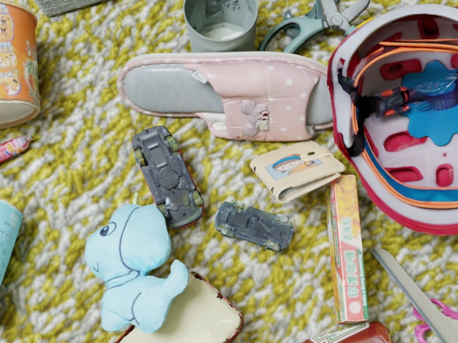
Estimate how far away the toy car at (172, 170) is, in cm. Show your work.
Edges: (146, 129), (190, 224)
Actual size ~ 12.1 cm
Size in pixels = sqrt((190 - 146)**2 + (224 - 129)**2) = 105 px
Focal length ~ 630 px
Distance = focal length * actual size / size in pixels = 630 * 12.1 / 105 = 72.6 cm
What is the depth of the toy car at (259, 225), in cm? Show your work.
Edges: (216, 213), (292, 238)
Actual size ~ 9.1 cm
Size in pixels = sqrt((292 - 216)**2 + (238 - 213)**2) = 80 px
Distance = focal length * actual size / size in pixels = 630 * 9.1 / 80 = 71.7 cm
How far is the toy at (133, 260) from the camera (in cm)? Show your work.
Edges: (146, 205), (147, 334)
Actual size ~ 13.6 cm
Size in pixels = sqrt((147 - 146)**2 + (334 - 205)**2) = 129 px
Distance = focal length * actual size / size in pixels = 630 * 13.6 / 129 = 66.4 cm
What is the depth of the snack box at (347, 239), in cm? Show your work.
Edges: (339, 177), (353, 322)
Actual size ~ 16.2 cm
Size in pixels = sqrt((353 - 339)**2 + (322 - 177)**2) = 146 px
Distance = focal length * actual size / size in pixels = 630 * 16.2 / 146 = 69.9 cm
